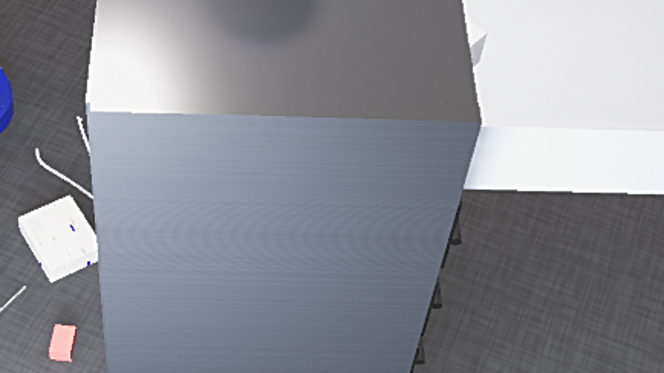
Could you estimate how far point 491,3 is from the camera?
114.8 cm

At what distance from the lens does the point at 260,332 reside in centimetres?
113.5

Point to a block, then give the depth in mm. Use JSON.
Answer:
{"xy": [63, 343], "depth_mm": 1412}

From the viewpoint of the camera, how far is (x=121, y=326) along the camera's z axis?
1.119 metres

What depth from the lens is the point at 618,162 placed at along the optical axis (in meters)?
1.003

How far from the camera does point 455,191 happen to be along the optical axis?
3.214 feet

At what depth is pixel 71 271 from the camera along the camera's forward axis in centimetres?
148.4

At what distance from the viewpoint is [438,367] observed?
1.463m

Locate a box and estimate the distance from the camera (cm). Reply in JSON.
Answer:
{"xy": [60, 237], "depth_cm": 148.4}

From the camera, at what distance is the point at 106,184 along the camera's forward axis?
0.955 meters
